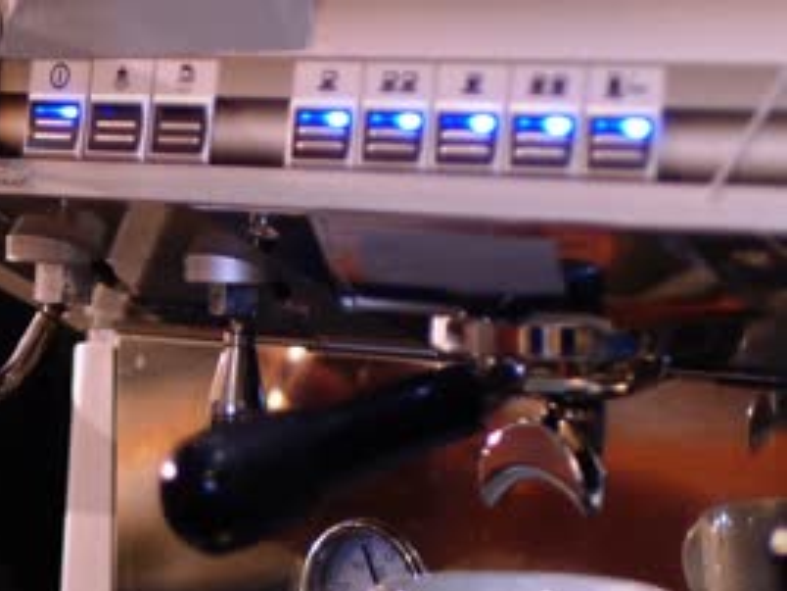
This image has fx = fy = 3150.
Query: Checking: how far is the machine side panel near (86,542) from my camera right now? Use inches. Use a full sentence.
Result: The range from the camera to the machine side panel near (86,542) is 54.6 inches.
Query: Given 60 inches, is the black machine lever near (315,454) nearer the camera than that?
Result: Yes
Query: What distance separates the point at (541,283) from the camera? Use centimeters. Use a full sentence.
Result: Along the camera's viewing axis, the point at (541,283) is 113.5 centimeters out.
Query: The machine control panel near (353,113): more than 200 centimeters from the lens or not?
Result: No
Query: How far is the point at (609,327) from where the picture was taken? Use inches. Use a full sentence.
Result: From the viewpoint of this photo, the point at (609,327) is 44.7 inches away.
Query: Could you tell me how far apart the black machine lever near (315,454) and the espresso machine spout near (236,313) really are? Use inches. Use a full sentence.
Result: The 3D distance between the black machine lever near (315,454) and the espresso machine spout near (236,313) comes to 4.6 inches.
